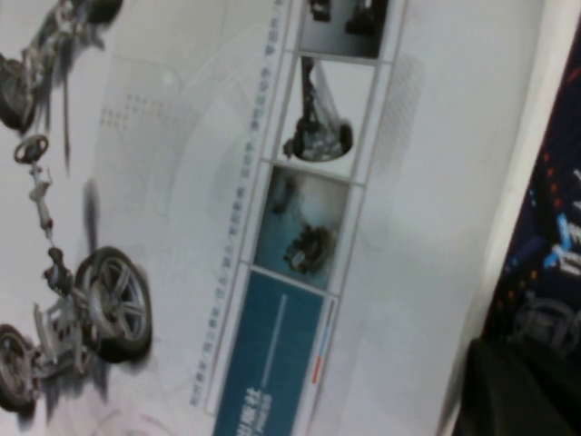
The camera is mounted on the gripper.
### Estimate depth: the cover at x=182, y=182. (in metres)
0.159 metres

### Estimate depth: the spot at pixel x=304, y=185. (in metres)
0.140 metres

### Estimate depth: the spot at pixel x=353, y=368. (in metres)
0.133 metres

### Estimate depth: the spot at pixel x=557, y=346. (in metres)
0.120 metres

